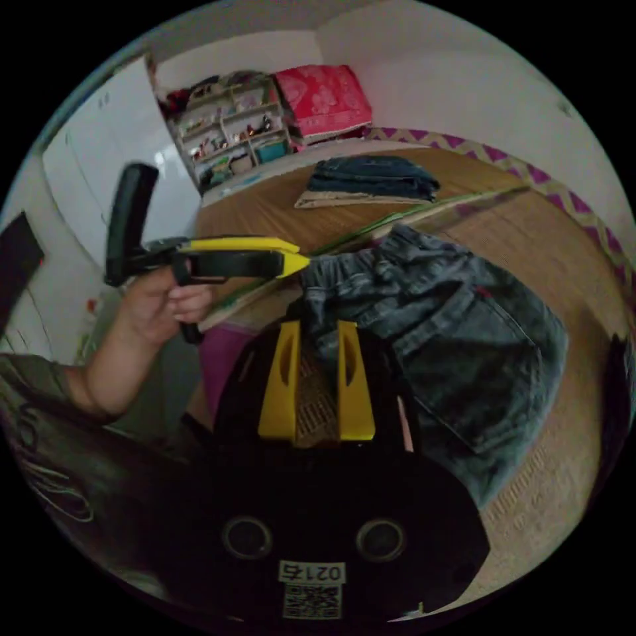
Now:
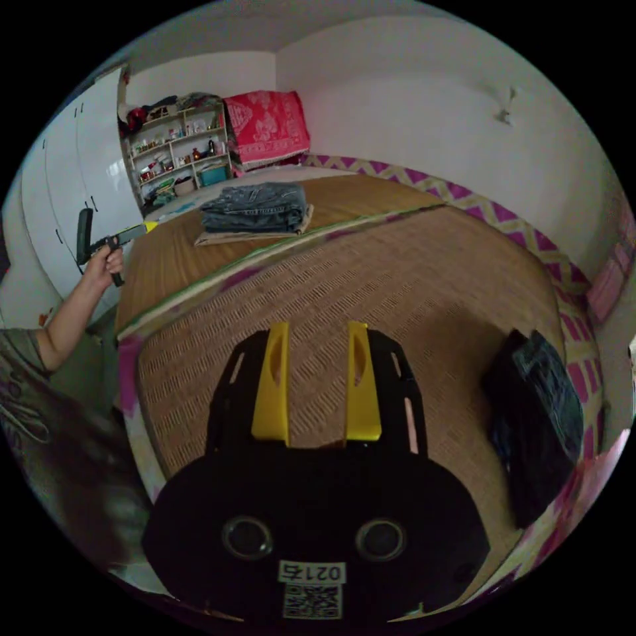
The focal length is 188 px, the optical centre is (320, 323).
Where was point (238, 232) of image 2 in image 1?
[354, 192]
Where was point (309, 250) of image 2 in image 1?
[450, 222]
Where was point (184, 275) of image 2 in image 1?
[292, 238]
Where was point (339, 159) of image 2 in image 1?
[408, 132]
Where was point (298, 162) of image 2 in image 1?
[361, 135]
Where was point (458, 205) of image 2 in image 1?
[540, 190]
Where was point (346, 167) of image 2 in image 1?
[416, 141]
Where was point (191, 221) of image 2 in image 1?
[269, 189]
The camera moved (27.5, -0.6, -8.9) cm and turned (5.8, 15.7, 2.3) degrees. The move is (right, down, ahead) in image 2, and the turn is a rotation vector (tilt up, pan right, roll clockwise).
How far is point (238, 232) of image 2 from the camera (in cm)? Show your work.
Same point in image 1: (354, 192)
Lens distortion: too large to triangulate
Estimated depth ≈ 66.8 cm
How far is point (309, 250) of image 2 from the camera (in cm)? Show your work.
Same point in image 1: (450, 222)
Lens distortion: too large to triangulate
Estimated depth ≈ 62.7 cm
